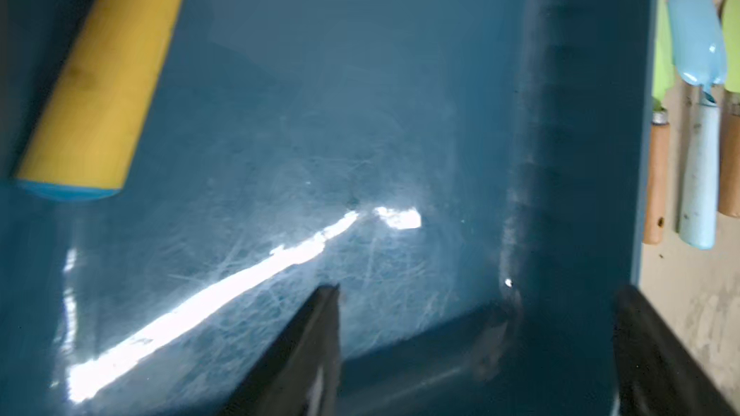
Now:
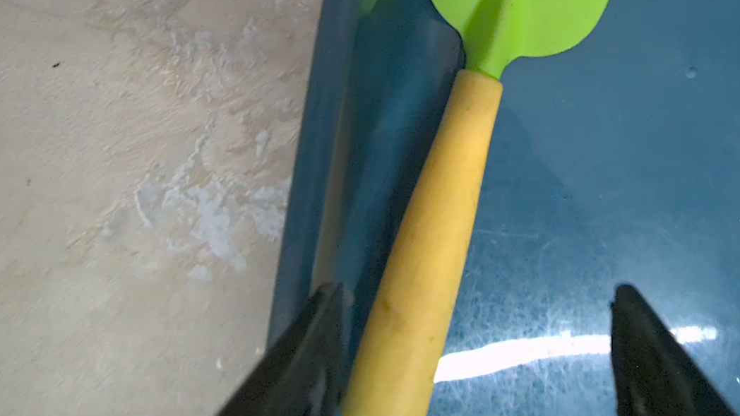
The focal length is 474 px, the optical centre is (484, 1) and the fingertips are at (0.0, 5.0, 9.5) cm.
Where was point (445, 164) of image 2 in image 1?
out of view
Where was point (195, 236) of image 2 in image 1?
out of view
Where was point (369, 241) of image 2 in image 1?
[44, 37]
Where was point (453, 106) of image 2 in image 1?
out of view
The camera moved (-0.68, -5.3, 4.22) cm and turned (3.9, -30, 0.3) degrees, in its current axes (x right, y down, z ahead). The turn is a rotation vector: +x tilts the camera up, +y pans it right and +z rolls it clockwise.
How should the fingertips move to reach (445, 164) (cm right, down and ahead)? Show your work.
In image 1: out of view, so can't triangulate
Depth by eye ≈ 14.8 cm
Right of the camera ≈ -1.2 cm
Down from the camera ≈ 4.8 cm
From the fingertips = (right, down, depth) - fingertips = (-1.2, 4.8, 14.8) - (0.0, 5.0, 9.5) = (-1.2, -0.2, 5.3) cm
Between the fingers? no
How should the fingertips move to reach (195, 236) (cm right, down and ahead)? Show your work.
In image 1: out of view, so can't triangulate
Depth by eye ≈ 17.0 cm
Right of the camera ≈ -10.3 cm
Down from the camera ≈ 7.9 cm
From the fingertips = (right, down, depth) - fingertips = (-10.3, 7.9, 17.0) - (0.0, 5.0, 9.5) = (-10.3, 2.9, 7.5) cm
Between the fingers? no
